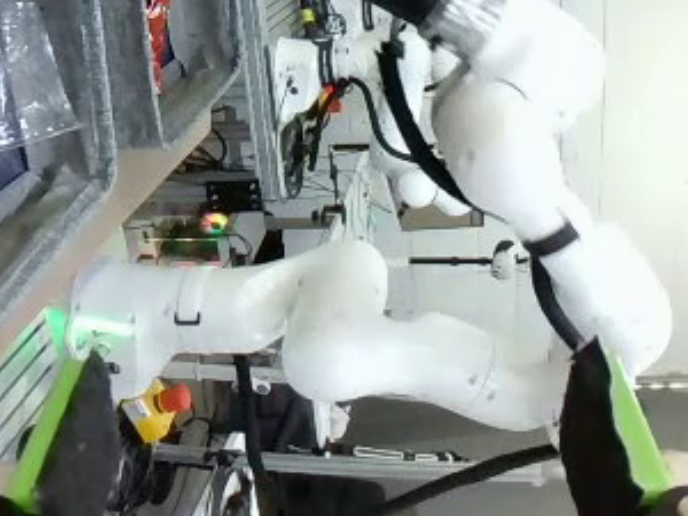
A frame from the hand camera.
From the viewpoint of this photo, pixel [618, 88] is 362 centimeters away.
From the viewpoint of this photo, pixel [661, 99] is 361 centimeters away.
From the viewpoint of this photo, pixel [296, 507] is 292 centimeters away.
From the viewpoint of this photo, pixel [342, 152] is 272 centimeters away.
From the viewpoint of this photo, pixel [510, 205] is 74 centimeters away.
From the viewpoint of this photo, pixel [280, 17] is 213 centimeters away.
